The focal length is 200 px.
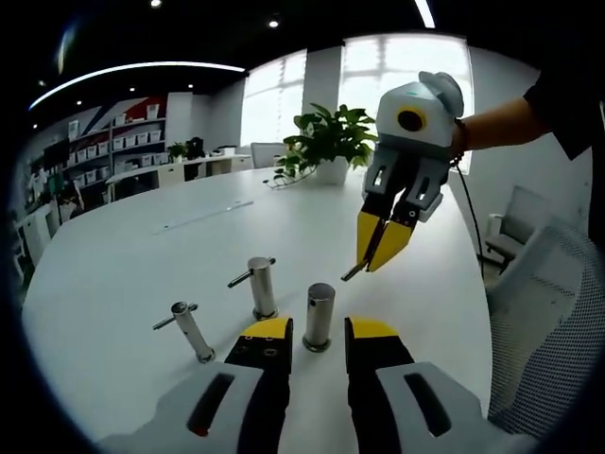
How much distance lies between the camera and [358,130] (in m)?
0.72

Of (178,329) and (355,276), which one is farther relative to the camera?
(355,276)

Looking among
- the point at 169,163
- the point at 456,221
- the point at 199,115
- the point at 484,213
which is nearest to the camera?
the point at 456,221

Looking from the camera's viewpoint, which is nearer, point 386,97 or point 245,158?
point 386,97

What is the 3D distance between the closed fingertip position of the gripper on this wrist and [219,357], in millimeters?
102

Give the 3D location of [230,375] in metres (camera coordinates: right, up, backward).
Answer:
(-0.029, -0.049, -0.050)

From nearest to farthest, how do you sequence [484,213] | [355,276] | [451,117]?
[451,117]
[355,276]
[484,213]

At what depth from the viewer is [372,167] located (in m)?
0.19

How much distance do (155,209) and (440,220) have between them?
863 mm

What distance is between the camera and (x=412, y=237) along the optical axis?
38.9cm

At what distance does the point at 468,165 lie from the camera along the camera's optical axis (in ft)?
5.56

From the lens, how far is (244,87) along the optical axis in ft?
11.47

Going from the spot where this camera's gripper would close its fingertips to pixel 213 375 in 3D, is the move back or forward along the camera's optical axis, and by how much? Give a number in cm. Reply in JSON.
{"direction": "back", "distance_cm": 6.8}

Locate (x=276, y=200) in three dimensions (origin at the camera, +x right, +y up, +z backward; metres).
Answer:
(-0.111, 0.086, -0.570)

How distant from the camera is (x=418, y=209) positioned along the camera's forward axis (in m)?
0.15

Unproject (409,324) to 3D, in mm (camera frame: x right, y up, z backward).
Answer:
(102, -101, -181)

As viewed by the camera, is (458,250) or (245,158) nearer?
(458,250)

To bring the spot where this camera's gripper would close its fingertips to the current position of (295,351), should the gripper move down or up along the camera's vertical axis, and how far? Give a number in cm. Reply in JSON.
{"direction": "down", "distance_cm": 4.7}

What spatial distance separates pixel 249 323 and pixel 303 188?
2.008ft

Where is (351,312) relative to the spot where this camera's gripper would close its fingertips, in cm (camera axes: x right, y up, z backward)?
(3.6, -3.0, -8.5)

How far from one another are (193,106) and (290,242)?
5950 mm

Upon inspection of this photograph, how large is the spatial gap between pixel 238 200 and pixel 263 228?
22.0cm

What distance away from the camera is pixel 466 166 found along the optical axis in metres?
1.71

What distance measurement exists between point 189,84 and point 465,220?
6.58 m

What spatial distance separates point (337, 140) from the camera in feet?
2.39

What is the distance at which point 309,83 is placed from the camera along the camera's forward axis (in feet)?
8.14

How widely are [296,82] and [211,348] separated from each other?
146.63 inches
